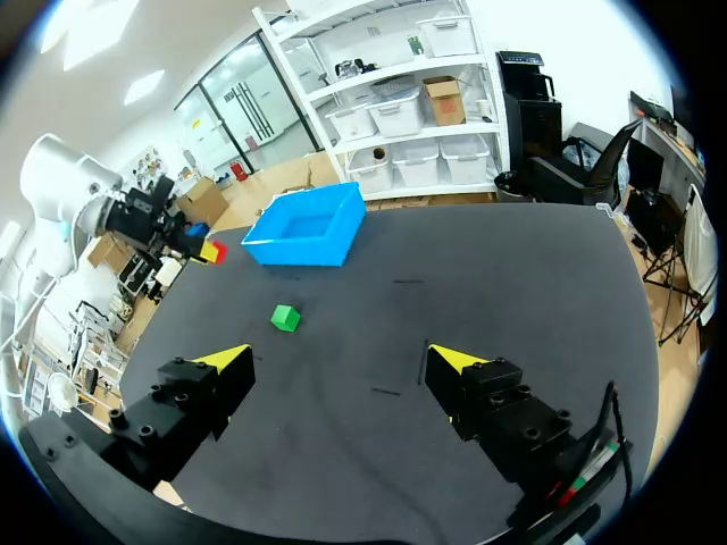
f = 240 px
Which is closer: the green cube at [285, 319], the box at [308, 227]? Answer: the green cube
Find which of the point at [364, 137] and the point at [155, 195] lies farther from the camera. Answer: the point at [364, 137]
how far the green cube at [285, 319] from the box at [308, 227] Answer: 26.1 cm
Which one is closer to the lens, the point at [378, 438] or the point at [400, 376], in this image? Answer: the point at [378, 438]
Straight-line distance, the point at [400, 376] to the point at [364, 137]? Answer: 145.4 cm
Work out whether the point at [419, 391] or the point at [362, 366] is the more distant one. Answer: the point at [362, 366]
